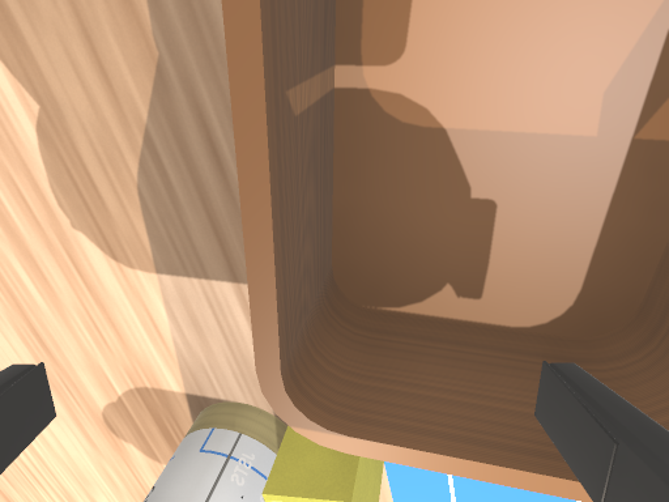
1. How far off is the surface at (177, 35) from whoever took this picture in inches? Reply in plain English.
It's roughly 4.8 inches from the lens.
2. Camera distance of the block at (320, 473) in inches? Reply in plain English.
Estimated at 5.4 inches.
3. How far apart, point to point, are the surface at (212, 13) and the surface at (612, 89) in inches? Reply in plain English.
It's about 4.2 inches.
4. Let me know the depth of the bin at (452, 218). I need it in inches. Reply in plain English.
The camera is 4.9 inches from the bin at (452, 218).
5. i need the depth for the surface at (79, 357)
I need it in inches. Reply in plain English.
Depth: 7.9 inches.
